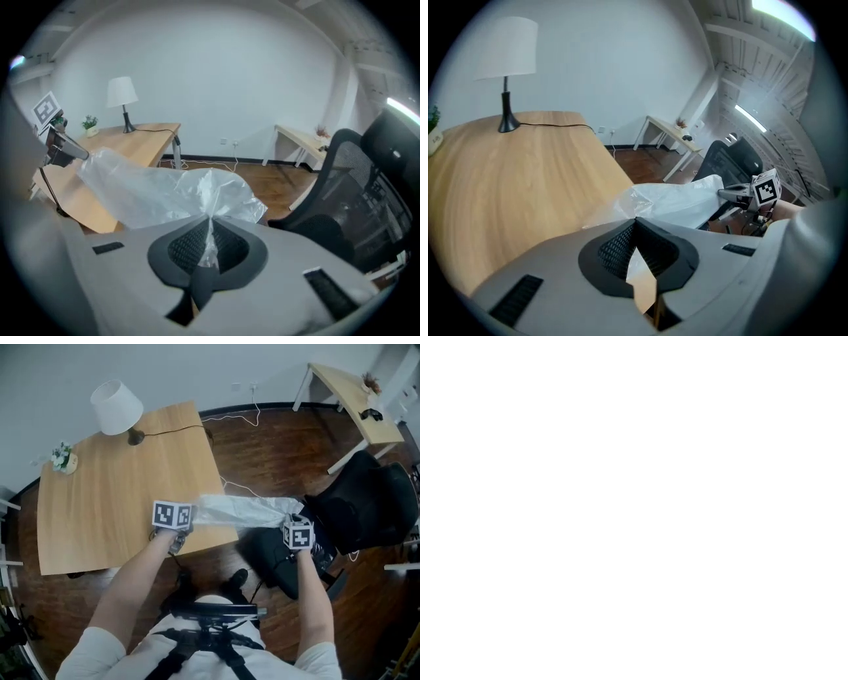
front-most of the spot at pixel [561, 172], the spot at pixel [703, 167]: The spot at pixel [561, 172].
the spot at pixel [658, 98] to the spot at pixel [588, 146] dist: 1.58 m.
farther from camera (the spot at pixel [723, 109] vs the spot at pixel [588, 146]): The spot at pixel [723, 109].
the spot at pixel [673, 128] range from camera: 1.75 m.
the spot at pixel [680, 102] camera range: 1.77 m.
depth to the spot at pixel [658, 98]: 1.41 m.
